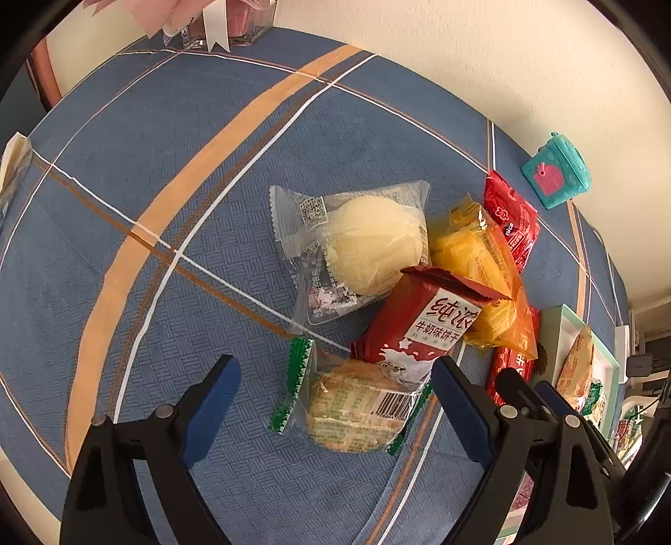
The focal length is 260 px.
How far does the camera sit from pixel (342, 218)?
0.122 metres.
What's the depth of pixel (253, 293) in this frame?
0.144 metres.
Checking: how far is pixel (321, 405) from my camera right now?
0.111 metres.
How far is pixel (531, 350) from me, looking through this camera?
0.119 metres.
Estimate how far from the lens pixel (417, 382) is.
0.132 metres.
Please tell me the depth of pixel (216, 187) as seen from the camera.
0.154 metres.
Need depth of pixel (196, 116) from the camera.
0.164 metres.
